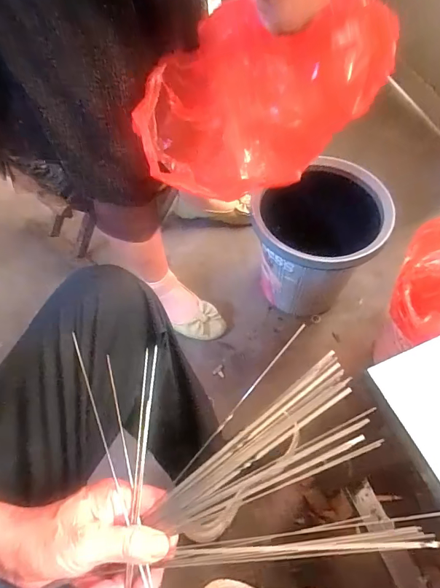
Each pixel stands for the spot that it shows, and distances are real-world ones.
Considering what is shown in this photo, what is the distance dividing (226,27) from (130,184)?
0.267 meters

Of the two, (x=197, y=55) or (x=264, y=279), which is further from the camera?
(x=264, y=279)

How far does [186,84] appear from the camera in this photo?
23.13 inches

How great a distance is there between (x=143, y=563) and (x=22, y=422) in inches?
7.96

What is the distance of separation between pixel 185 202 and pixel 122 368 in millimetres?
657

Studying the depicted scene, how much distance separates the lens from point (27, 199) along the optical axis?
1.011 metres

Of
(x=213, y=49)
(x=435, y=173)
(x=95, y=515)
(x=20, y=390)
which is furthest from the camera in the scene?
(x=435, y=173)

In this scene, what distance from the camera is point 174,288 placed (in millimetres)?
920

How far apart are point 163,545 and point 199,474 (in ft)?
0.189

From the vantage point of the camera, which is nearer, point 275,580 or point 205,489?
point 205,489

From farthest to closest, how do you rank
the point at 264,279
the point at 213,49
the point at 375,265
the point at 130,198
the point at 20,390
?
the point at 375,265, the point at 264,279, the point at 130,198, the point at 213,49, the point at 20,390

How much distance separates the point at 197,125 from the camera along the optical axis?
0.607 metres

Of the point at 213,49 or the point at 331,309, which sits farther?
the point at 331,309

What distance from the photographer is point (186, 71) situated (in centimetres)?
57.0

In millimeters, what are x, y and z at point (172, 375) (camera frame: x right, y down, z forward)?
(-62, 106, 535)

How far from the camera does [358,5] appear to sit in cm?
52.2

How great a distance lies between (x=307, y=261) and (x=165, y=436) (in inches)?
15.33

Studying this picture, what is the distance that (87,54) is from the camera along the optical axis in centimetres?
48.3

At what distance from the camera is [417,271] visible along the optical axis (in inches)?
27.67

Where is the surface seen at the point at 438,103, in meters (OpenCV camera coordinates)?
(0.751, -0.656, 1.412)

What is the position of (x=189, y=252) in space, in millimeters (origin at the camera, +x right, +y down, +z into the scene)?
(-78, -106, 1056)

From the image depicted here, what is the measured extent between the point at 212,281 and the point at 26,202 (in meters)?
0.499

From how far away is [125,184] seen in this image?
2.195ft
